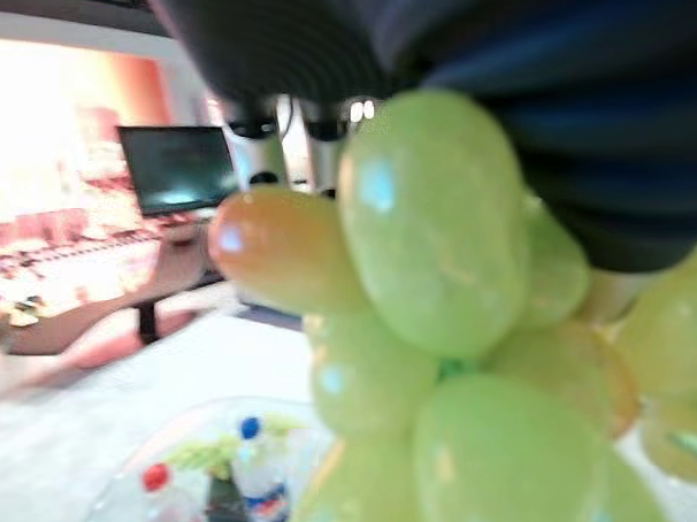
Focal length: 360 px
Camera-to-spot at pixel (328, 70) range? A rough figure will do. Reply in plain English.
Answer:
The spot at pixel (328, 70) sits about 6 cm away.
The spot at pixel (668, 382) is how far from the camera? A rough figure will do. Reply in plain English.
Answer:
The camera is 6 cm from the spot at pixel (668, 382).
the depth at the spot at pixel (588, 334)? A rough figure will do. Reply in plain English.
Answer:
It's about 6 cm away.
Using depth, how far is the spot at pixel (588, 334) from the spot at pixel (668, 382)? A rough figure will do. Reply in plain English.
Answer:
That's roughly 2 cm.
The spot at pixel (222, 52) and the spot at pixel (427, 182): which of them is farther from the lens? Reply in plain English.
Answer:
The more distant is the spot at pixel (222, 52).
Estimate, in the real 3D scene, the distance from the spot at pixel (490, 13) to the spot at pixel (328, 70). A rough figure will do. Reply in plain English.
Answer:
Around 3 cm.
